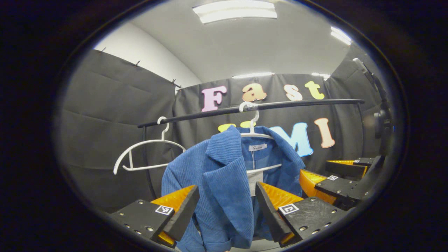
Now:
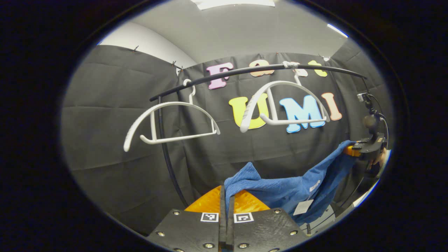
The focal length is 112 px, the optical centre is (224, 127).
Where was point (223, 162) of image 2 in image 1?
hidden
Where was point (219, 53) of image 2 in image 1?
[221, 70]
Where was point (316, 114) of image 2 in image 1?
[305, 143]
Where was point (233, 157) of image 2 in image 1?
hidden
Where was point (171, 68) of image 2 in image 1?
[170, 86]
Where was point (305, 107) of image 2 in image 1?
[293, 136]
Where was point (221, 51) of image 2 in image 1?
[223, 69]
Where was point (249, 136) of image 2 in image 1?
hidden
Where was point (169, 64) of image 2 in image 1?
[169, 82]
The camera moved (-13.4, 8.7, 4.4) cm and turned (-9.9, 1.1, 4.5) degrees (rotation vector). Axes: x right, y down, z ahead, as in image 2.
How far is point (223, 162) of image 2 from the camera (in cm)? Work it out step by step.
Match in image 1: hidden, so can't triangulate
Depth ≈ 89.4 cm
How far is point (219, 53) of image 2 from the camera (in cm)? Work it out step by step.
Match in image 1: (221, 70)
Lens distortion: too large to triangulate
Depth ≈ 227.9 cm
